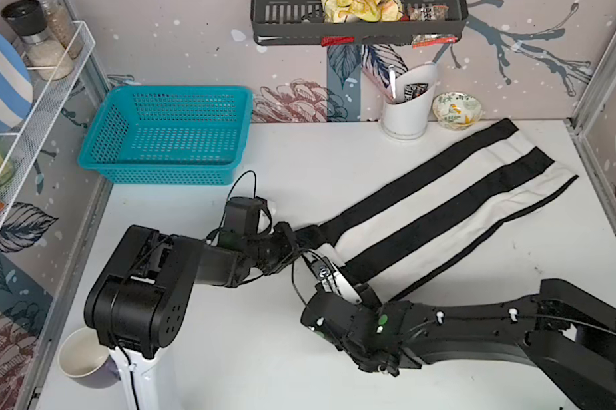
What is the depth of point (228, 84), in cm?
119.0
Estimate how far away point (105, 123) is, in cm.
114.4
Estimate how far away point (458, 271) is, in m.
0.966
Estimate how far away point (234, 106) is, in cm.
120.4
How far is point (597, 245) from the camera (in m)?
1.019
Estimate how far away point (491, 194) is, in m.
1.062
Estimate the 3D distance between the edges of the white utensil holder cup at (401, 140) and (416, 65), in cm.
18.4
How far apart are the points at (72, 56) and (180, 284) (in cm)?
58.5
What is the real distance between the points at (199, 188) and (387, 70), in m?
0.529
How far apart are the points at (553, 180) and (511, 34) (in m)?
0.349
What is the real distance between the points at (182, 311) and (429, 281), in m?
0.540
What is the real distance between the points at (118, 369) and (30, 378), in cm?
47.6
